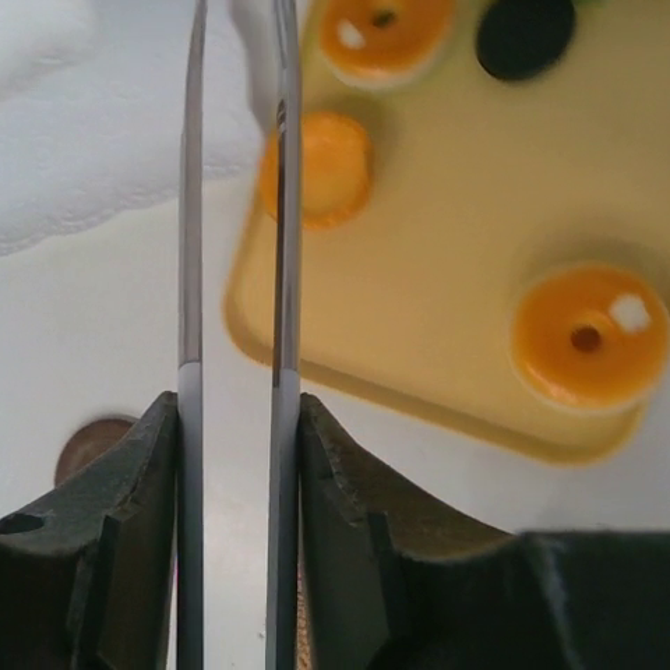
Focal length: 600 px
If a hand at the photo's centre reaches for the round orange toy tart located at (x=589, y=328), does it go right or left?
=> right
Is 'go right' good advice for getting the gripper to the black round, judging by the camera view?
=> yes
